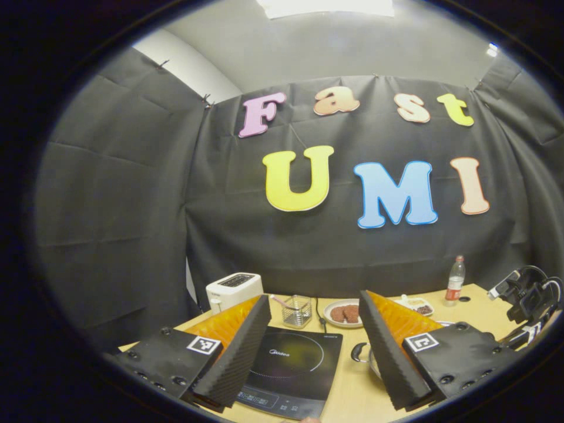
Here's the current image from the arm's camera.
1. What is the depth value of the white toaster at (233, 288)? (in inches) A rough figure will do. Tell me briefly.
About 23 inches from the camera.
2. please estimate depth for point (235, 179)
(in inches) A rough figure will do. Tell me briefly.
About 39 inches from the camera.
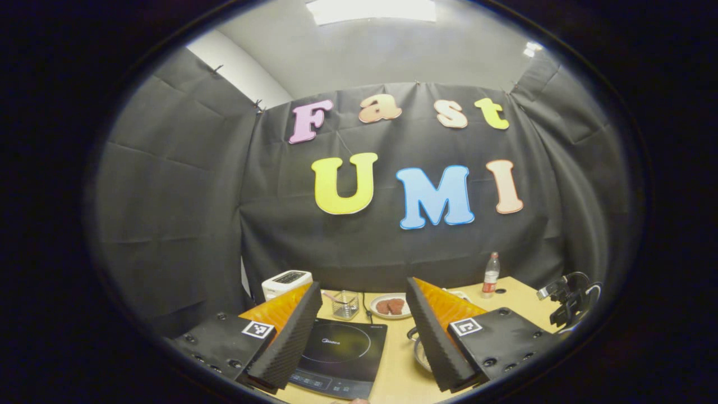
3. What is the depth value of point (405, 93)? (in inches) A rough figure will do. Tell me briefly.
About 38 inches from the camera.
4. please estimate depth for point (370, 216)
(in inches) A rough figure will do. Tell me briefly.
About 35 inches from the camera.
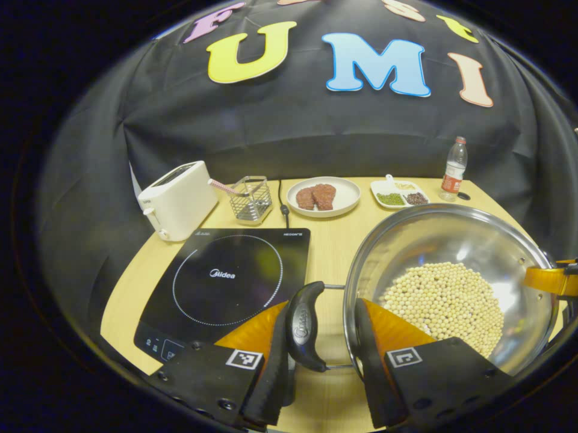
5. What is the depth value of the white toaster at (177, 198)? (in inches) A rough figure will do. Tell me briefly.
About 18 inches from the camera.
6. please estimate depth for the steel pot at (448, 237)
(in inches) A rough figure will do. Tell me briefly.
About 8 inches from the camera.
